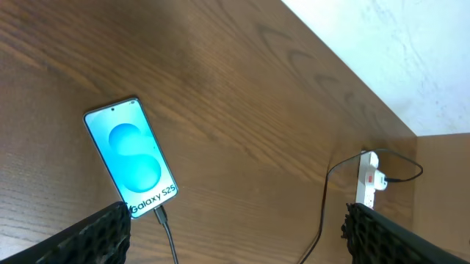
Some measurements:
Give me the width of the phone at (x=116, y=123), please. (in cm) Roughly is fine. Format: JSON
=> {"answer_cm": 7}
Before I go further, how long is the phone at (x=116, y=123) in cm? Roughly is fine. Format: JSON
=> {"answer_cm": 14}
Does the phone at (x=116, y=123) or the white adapter at (x=371, y=179) sit farther from the camera? Format: JSON
=> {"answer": "white adapter"}
